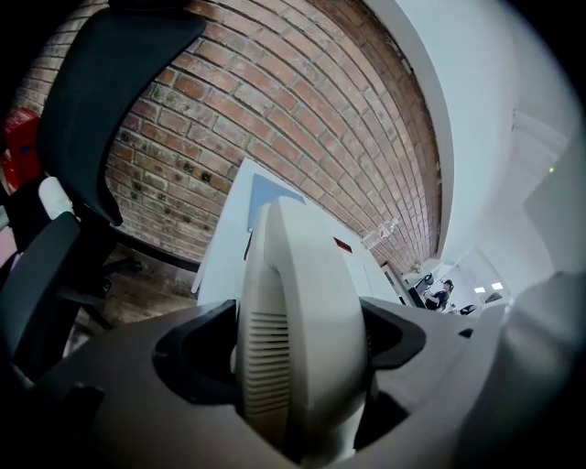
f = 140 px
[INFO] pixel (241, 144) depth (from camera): 39.0 centimeters
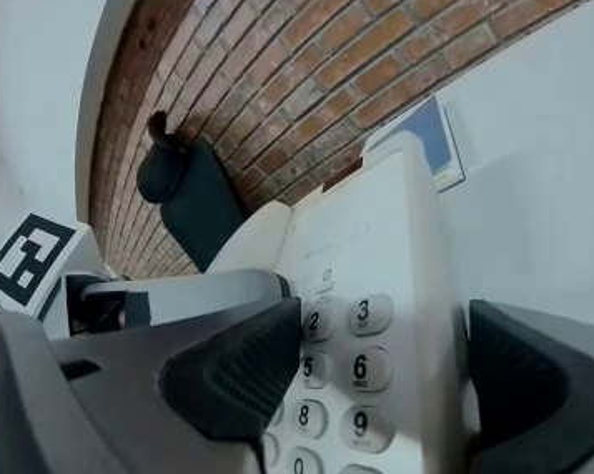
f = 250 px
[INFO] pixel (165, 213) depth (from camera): 90.2 centimeters
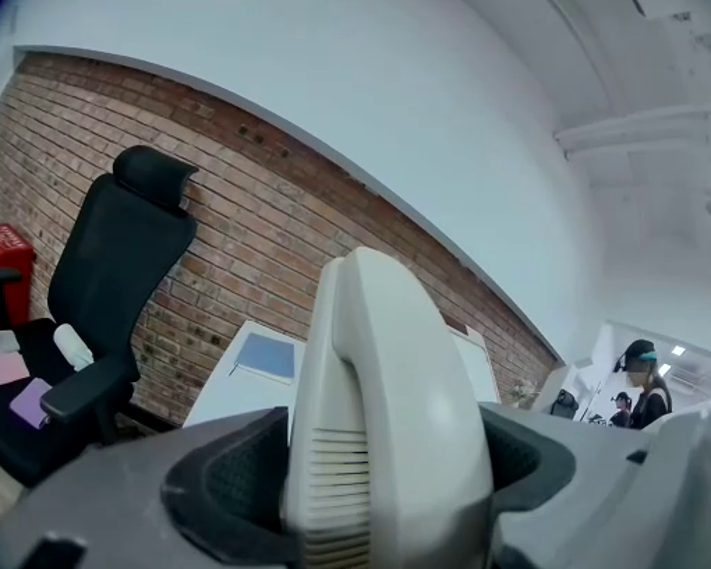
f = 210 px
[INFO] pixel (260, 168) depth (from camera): 73.9 centimeters
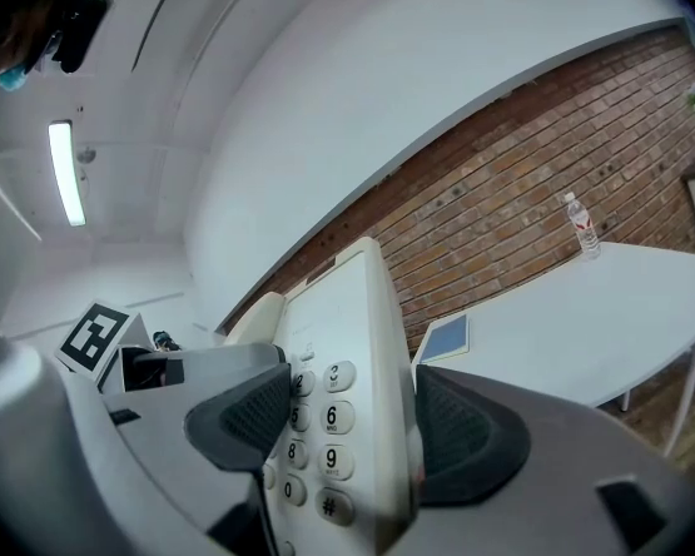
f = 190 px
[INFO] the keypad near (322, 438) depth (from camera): 7.2 centimeters
